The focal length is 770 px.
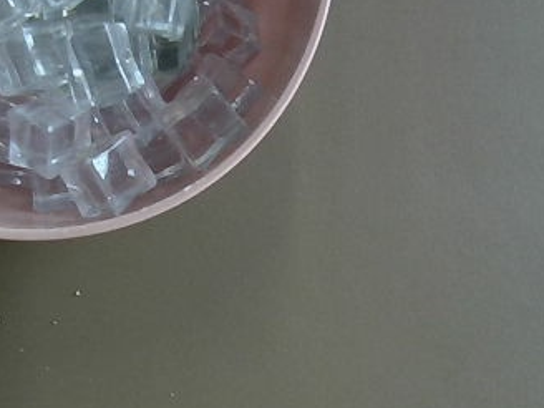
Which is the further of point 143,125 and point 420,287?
point 420,287

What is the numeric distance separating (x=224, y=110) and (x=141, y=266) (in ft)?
0.33

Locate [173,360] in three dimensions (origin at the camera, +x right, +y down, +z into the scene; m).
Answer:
(-0.044, 0.070, 0.335)

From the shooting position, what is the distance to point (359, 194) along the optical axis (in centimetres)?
35.5

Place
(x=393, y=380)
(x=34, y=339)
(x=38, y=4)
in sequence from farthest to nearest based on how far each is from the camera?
(x=393, y=380) > (x=34, y=339) > (x=38, y=4)

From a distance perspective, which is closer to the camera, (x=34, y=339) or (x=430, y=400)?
(x=34, y=339)

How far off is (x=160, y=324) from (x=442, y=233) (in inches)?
5.33

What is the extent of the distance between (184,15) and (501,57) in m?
0.17

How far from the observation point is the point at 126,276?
33.5 centimetres

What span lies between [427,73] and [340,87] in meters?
0.04

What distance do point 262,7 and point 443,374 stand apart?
181 millimetres

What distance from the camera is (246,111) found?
0.917 feet

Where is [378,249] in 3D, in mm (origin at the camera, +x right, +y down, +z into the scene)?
(49, 21, 354)

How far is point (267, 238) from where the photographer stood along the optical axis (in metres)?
0.35

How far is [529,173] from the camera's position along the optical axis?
36.8 centimetres

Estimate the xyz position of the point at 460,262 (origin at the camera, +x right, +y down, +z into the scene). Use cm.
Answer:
(8.6, 2.7, 35.9)

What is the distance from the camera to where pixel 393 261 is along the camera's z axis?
1.163 feet

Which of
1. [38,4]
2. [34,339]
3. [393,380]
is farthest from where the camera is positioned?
[393,380]

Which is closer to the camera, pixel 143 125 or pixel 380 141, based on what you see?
pixel 143 125

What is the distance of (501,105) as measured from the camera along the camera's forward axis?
36.9cm

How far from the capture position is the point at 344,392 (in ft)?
1.13

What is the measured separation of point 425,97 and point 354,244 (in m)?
0.08

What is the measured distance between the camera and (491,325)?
0.36m
